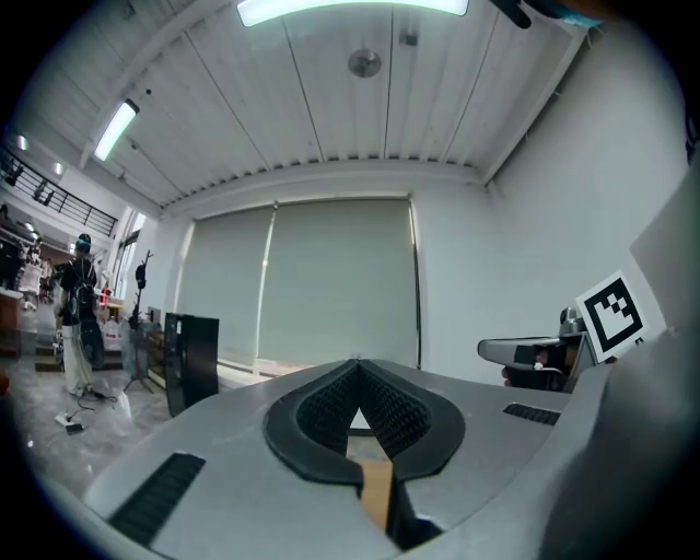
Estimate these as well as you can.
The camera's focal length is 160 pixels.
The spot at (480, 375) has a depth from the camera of 120.5 cm.
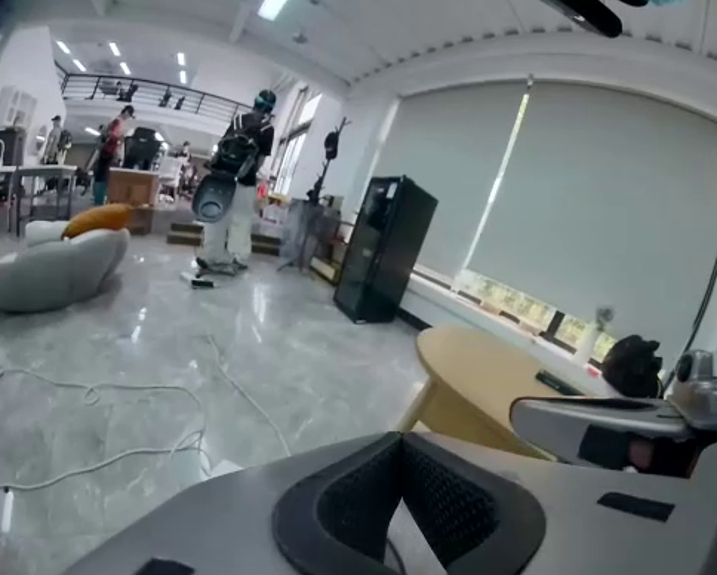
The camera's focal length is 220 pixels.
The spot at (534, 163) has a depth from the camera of 133.2 cm.
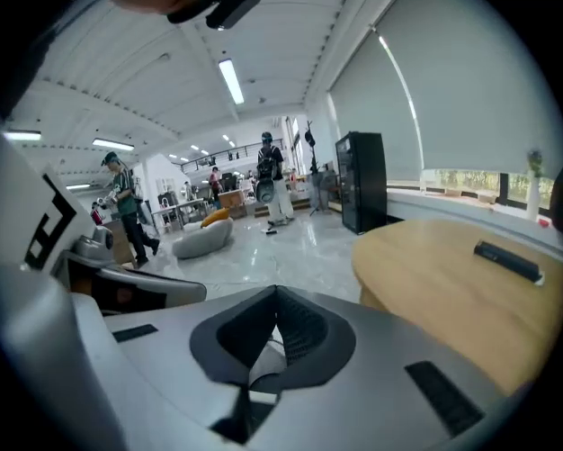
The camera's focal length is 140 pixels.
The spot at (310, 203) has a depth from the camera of 328.1 cm.
